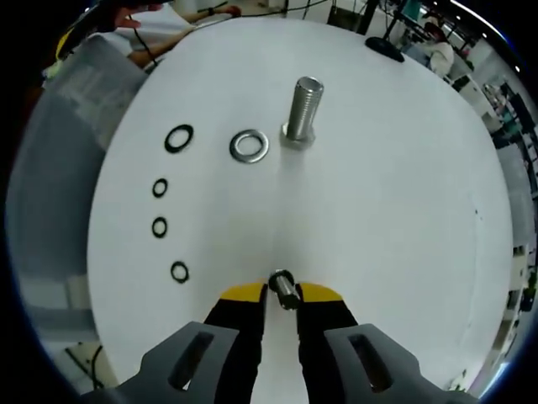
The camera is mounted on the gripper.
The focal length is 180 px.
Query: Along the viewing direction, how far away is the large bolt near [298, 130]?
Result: 13.7 centimetres
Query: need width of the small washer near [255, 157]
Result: 3.6 centimetres
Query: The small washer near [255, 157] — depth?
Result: 15.2 centimetres
